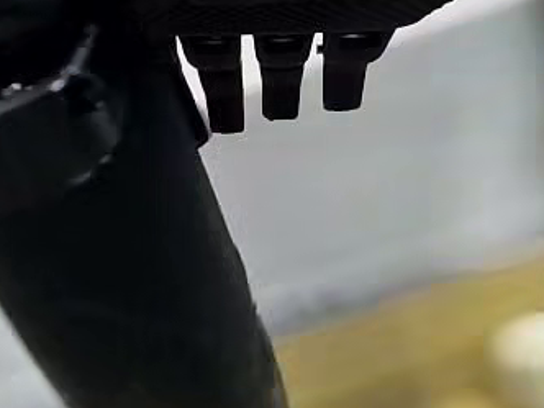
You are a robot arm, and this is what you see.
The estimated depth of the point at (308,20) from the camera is 70 millimetres.
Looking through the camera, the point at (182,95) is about 66 millimetres away.
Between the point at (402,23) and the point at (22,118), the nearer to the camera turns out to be the point at (22,118).
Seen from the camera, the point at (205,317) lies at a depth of 74 millimetres.
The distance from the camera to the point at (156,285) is 66 millimetres.
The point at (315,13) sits 68 millimetres from the camera.
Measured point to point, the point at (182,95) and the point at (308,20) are 21 millimetres apart.
